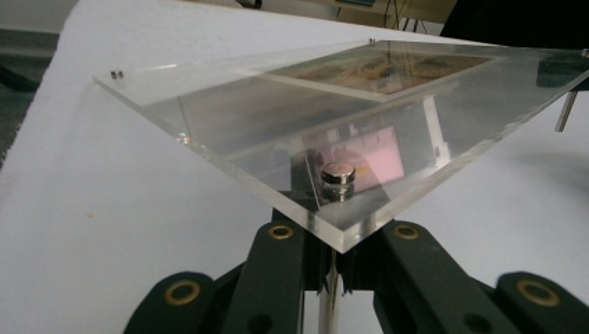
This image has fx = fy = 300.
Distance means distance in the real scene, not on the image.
Q1. how far is it the spot at pixel (324, 17) to the spot at pixel (479, 27)
Round it.
A1. 1.11 meters.

Q2. Is the spot at pixel (232, 27) farther from the camera than the spot at pixel (324, 17)? Reply YES or NO.
A2. NO.

Q3. The spot at pixel (124, 67) is how far from the spot at pixel (548, 199)? Round it.
A3. 0.38 meters.

Q4. If I drew a straight line from the spot at pixel (232, 27) to the spot at pixel (225, 237), how long would it be? Round it.
A4. 0.27 meters.

Q5. In this picture, how far from the camera is the spot at pixel (124, 67)? Round it.
A5. 0.25 meters.

Q6. Report the depth value at the spot at pixel (479, 27). Round it.
A6. 1.27 meters.

Q7. closer to camera: the spot at pixel (339, 17) or the spot at pixel (548, 199)?
A7. The spot at pixel (548, 199).

